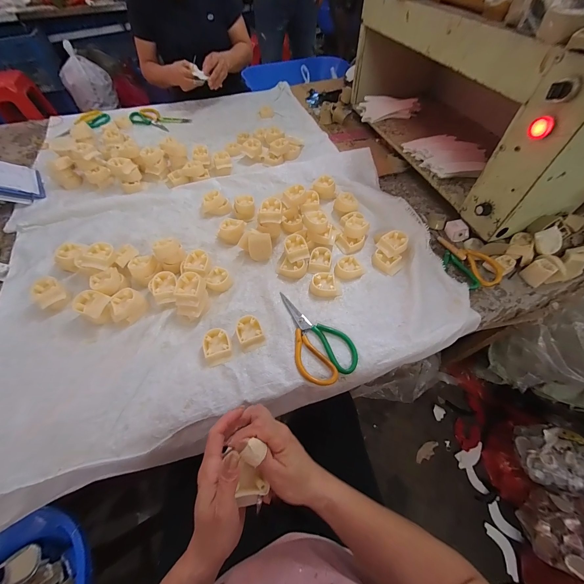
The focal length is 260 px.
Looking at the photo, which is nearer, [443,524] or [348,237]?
[348,237]

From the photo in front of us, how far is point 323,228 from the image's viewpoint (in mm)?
563

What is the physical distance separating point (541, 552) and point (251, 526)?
0.944 m

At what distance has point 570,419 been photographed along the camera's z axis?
0.856m

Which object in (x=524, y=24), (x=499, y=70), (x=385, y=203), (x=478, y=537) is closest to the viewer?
(x=524, y=24)

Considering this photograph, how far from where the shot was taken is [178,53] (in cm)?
104.7

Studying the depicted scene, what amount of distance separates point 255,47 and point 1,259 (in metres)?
2.445

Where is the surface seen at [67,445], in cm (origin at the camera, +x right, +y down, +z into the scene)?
(-32.6, 22.3, 37.7)

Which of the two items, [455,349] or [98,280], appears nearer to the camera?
[98,280]

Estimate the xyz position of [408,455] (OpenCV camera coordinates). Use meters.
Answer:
(0.438, 0.616, 0.976)

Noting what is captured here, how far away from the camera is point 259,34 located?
168.5 cm

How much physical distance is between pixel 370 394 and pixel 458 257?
60.3cm

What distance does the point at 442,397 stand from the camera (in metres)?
1.101

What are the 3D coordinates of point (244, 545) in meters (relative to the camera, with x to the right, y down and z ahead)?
(-0.072, 0.384, 0.393)

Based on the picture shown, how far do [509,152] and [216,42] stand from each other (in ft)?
3.971

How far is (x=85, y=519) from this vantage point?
0.842 meters

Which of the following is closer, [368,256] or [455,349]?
[368,256]

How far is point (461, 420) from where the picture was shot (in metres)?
1.026

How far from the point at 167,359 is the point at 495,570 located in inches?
48.38

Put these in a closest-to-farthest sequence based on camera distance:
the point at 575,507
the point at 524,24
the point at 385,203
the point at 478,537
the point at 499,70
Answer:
the point at 524,24 → the point at 499,70 → the point at 385,203 → the point at 575,507 → the point at 478,537

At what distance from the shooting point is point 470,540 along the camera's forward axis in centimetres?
86.9

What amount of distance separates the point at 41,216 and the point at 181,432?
671 millimetres

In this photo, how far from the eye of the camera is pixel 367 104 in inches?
33.34
